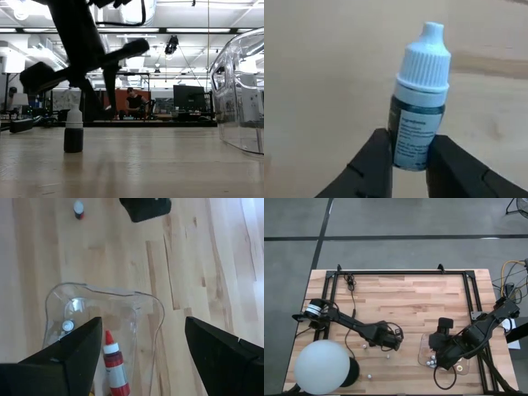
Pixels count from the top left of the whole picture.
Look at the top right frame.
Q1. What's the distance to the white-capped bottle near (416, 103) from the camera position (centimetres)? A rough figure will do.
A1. 9 centimetres

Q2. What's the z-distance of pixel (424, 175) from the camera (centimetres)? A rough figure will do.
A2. 16 centimetres

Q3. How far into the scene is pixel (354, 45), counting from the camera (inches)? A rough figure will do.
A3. 5 inches

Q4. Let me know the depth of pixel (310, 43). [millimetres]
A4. 125 millimetres

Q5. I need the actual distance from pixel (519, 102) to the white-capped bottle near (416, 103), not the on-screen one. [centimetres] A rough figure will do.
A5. 11 centimetres

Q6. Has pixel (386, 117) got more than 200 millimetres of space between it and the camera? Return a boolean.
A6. false

